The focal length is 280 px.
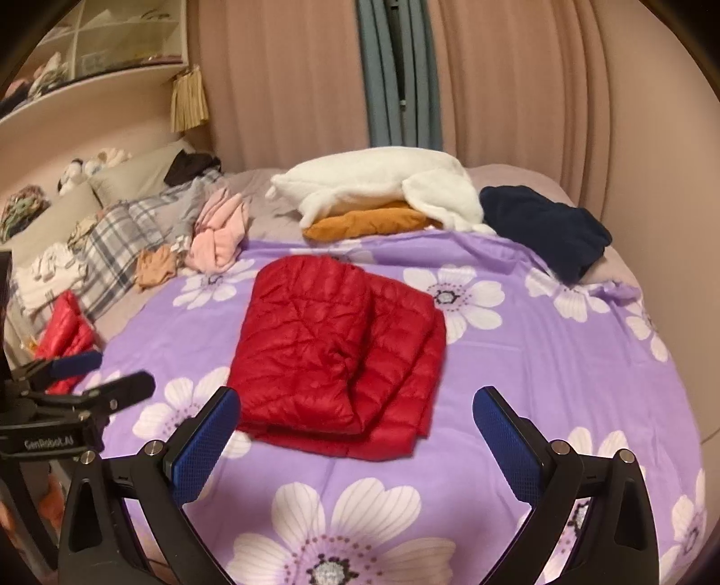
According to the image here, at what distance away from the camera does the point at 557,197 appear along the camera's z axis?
0.803 m

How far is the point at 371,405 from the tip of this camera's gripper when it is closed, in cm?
16.9

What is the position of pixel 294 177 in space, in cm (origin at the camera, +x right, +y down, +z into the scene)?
(-17.1, -34.0, 64.9)

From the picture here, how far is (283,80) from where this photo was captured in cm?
104.1

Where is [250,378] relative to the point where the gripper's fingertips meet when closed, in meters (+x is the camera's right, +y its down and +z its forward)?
(-0.123, 0.041, 0.157)

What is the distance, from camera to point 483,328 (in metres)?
0.450

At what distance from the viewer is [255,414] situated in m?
0.262

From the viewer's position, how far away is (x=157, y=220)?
865mm

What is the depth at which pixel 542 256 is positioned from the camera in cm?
50.3

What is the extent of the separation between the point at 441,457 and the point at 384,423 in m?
0.088

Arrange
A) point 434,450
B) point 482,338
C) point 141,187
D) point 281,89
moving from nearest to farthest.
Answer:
1. point 434,450
2. point 482,338
3. point 141,187
4. point 281,89

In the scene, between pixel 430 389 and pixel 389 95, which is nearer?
pixel 430 389

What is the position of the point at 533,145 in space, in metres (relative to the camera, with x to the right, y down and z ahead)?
(0.832, -0.781, 0.963)

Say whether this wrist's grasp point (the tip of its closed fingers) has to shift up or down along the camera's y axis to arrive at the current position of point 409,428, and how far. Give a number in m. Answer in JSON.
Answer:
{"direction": "down", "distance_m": 0.097}

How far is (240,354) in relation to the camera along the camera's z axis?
318 millimetres

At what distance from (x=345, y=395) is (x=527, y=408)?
0.252m

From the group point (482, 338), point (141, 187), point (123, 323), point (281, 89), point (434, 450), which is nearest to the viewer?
point (434, 450)

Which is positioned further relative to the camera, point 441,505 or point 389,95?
point 389,95

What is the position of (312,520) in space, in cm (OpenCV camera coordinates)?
(-5.3, 23.5, 23.8)

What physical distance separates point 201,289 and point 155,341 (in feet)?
0.673

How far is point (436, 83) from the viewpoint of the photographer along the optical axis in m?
0.921

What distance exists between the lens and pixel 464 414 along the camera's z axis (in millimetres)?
329

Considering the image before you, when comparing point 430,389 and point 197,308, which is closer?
point 430,389

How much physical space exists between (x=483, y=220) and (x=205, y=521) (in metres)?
0.808

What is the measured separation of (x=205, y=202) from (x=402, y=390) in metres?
0.835

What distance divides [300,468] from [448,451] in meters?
0.182

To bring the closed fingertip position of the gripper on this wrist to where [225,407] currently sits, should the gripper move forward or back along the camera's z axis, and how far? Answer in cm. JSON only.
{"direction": "back", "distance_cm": 3.5}
